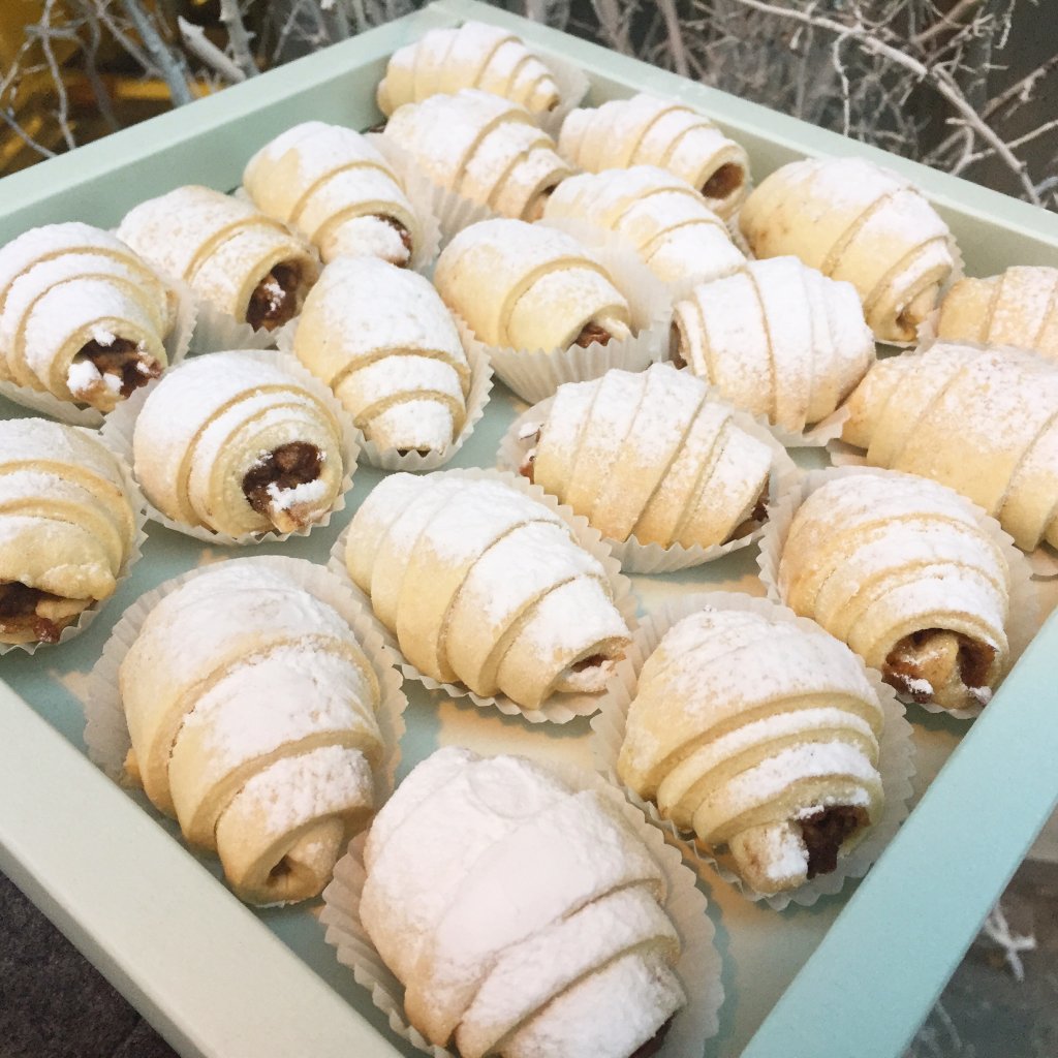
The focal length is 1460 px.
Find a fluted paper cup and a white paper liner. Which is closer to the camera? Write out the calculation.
Fluted paper cup: at (687, 842), depth: about 29.3 cm
White paper liner: at (307, 578), depth: about 32.3 cm
Compare the depths: 29.3 < 32.3
Closer to the camera: fluted paper cup
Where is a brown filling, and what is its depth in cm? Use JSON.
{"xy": [921, 670], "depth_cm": 30.7}
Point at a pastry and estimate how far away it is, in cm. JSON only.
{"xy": [255, 727], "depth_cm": 27.4}
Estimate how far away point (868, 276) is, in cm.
38.3
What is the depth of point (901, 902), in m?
0.253
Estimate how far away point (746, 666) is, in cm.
28.2
